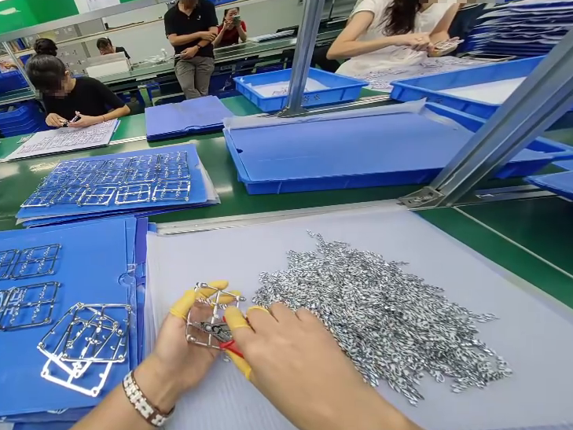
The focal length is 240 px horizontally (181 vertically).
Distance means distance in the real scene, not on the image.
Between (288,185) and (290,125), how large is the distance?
0.337 m

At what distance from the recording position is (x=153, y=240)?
0.446 meters

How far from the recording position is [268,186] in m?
0.610

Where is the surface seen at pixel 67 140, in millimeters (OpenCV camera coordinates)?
(-895, -438, 780)

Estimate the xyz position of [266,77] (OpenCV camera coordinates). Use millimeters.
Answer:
(-68, -944, 1325)

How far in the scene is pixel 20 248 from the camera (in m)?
0.342

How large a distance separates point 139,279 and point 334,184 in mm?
484

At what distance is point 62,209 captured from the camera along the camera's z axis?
17.57 inches

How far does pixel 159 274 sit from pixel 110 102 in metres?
1.335

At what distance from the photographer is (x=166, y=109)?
992 millimetres

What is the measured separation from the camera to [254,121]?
0.799 m

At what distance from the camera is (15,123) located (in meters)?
1.691

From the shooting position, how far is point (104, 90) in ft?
3.110

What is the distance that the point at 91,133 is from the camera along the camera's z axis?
2.807 feet

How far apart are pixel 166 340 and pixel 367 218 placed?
48.1 centimetres

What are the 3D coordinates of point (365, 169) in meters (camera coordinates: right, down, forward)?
(0.152, -0.135, 0.681)
